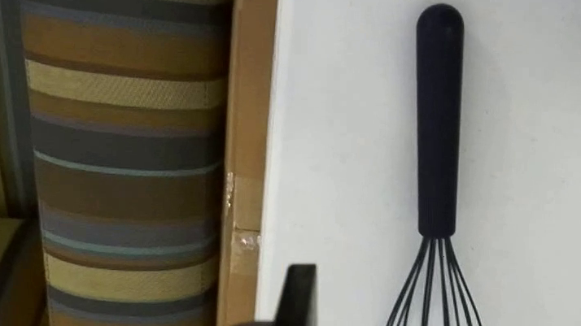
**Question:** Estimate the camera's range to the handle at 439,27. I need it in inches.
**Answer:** 11.7 in

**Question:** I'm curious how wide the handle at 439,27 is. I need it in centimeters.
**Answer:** 2.2 cm

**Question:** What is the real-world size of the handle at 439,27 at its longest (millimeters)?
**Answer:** 130 mm

